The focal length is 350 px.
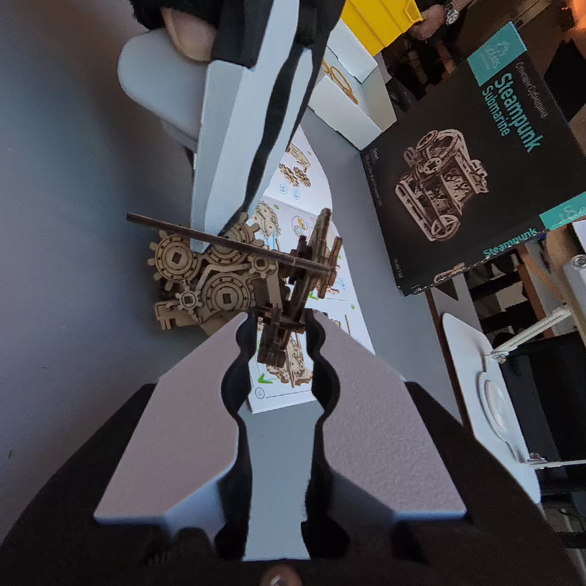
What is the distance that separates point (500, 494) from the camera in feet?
0.205

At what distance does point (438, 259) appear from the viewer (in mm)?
352

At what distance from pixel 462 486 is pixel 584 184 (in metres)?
0.308

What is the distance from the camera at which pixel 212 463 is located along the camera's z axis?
6.8cm

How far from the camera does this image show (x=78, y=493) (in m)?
0.061

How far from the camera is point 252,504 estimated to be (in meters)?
0.153

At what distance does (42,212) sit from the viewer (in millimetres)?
151

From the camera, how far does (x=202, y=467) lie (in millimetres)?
67

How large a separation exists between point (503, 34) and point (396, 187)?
0.150 meters

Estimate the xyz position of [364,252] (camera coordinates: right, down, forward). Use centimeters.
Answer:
(7.0, -3.6, 35.7)

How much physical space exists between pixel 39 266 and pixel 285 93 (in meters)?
0.124

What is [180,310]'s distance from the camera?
0.496 feet

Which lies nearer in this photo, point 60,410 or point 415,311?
point 60,410

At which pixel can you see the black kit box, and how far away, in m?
(480, 177), 0.342 m

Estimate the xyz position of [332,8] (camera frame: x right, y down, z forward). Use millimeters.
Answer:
(17, -119, 171)

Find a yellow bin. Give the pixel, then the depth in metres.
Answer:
(375,0), 0.506 metres

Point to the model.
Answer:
(212, 286)

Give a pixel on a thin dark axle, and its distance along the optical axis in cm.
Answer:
(164, 226), 13.9 cm

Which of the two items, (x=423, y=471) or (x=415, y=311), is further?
(x=415, y=311)

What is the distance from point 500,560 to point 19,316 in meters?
0.156
